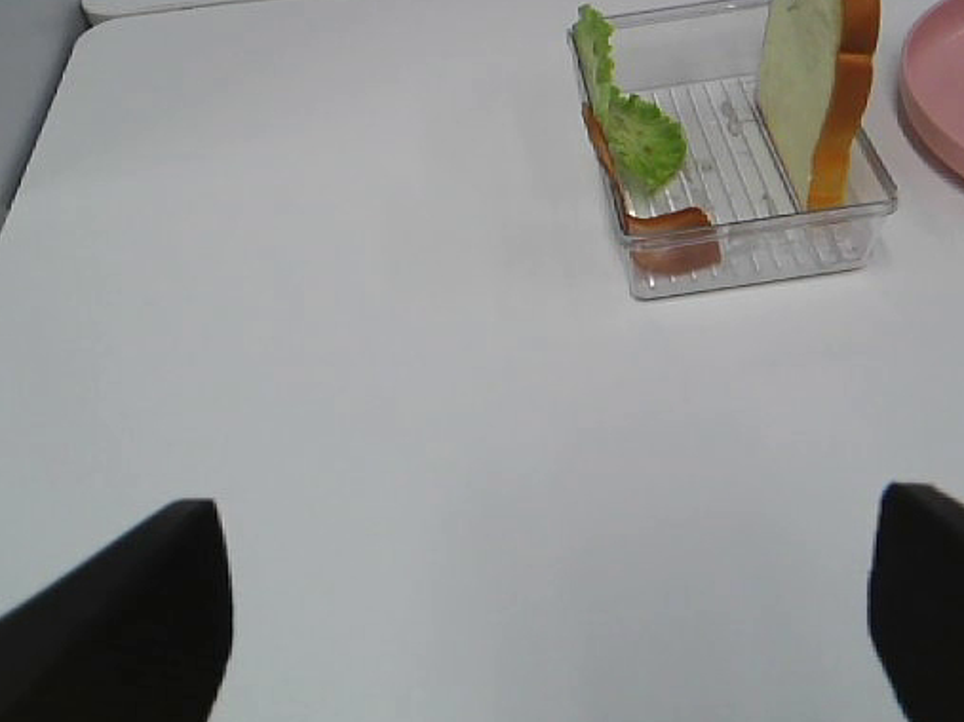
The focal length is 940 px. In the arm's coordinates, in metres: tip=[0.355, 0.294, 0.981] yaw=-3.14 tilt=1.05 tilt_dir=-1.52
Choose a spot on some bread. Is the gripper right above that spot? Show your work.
Bread: pixel (824, 18)
Where the gripper would land: below the picture
Offset right in the picture ≈ 0.125 m
Offset up in the picture ≈ 0.337 m
Picture right, in the arm's axes = (cos(yaw), sin(yaw)) = (cos(-3.14), sin(-3.14)) = (-1.000, -0.002)
Picture up, in the arm's axes = (-sin(yaw), cos(yaw)) = (0.002, -1.000)
Move = offset right * picture right + offset up * picture up = 0.125 * (-1.000, -0.002) + 0.337 * (0.002, -1.000) = (-0.124, -0.337) m
Goal = tip + move = (0.355, 0.294) + (-0.124, -0.337) = (0.231, -0.043) m
Length of the move = sqrt((-0.124)^2 + (-0.337)^2) = 0.359 m
Lined up (within 0.02 m)? 0.359 >= 0.02, so no
